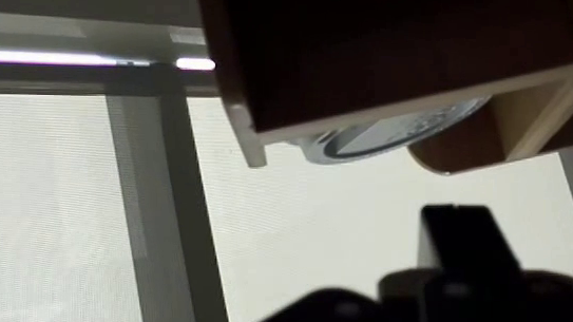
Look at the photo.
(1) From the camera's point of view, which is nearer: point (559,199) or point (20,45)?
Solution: Point (20,45) sits closer.
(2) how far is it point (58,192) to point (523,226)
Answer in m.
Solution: About 0.718 metres, straight-line.
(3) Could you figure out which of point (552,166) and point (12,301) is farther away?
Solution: Point (552,166) is more distant.
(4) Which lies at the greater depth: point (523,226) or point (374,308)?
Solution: point (523,226)
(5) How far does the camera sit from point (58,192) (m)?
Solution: Close to 0.897 metres.
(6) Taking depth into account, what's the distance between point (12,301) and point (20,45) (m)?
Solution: I get 0.283 metres.
